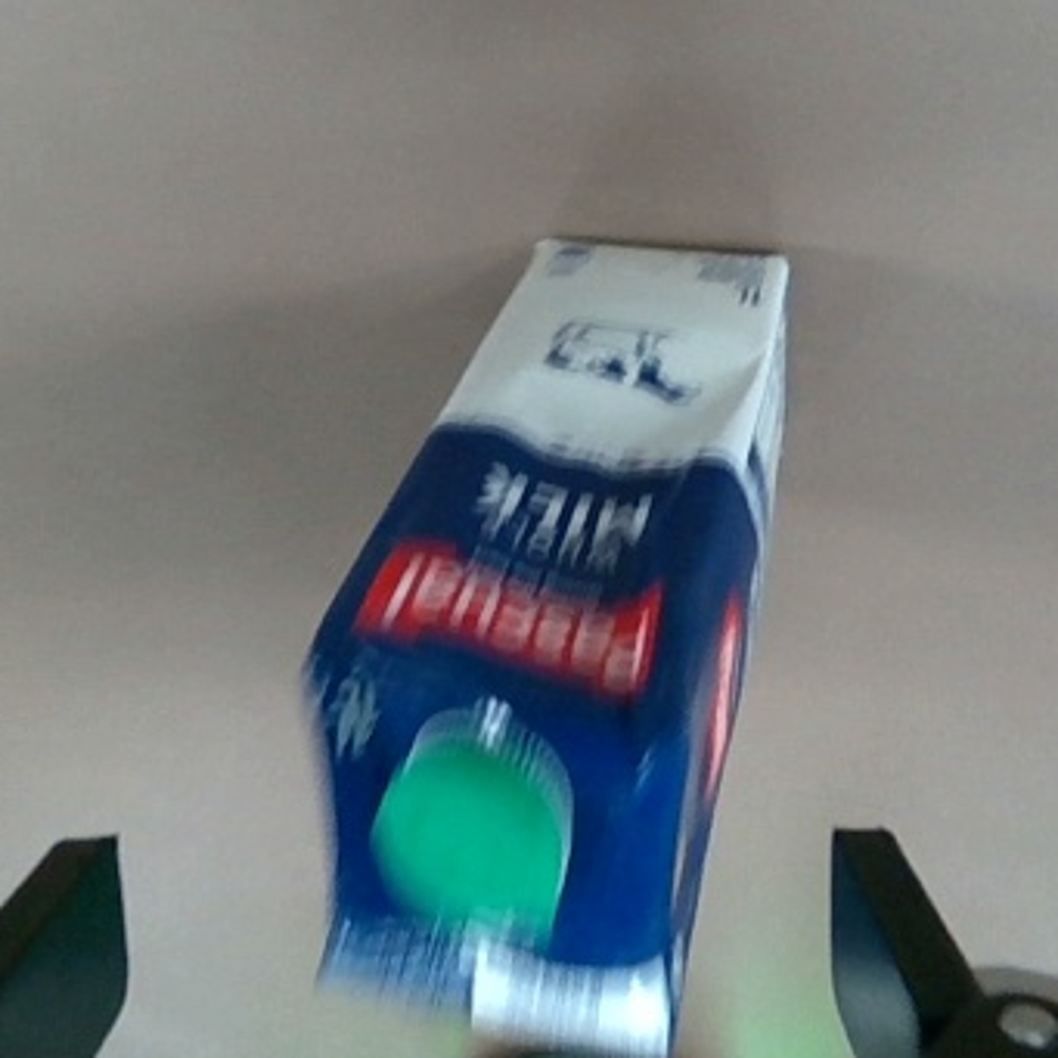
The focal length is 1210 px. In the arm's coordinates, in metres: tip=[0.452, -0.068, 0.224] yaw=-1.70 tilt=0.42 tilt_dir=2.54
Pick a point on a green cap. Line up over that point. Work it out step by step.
Green cap: at (470, 836)
Spot straight below the gripper: (553, 609)
Error right in the picture ≈ -0.007 m
Error up in the picture ≈ -0.021 m
Picture right, in the arm's axes = (cos(yaw), sin(yaw)) = (cos(-1.70), sin(-1.70)) = (-0.129, -0.992)
Picture up, in the arm's axes = (-sin(yaw), cos(yaw)) = (0.992, -0.129)
Move = error right × picture right + error up × picture up = -0.007 × (-0.129, -0.992) + (-0.021) × (0.992, -0.129) = (-0.020, 0.010) m
New position = tip + move = (0.452, -0.068) + (-0.020, 0.010) = (0.432, -0.058) m
Distance to move = √((-0.020)² + 0.010²) = 0.022 m
Already lined up (within 0.02 m)? 0.022 ≥ 0.02, so no
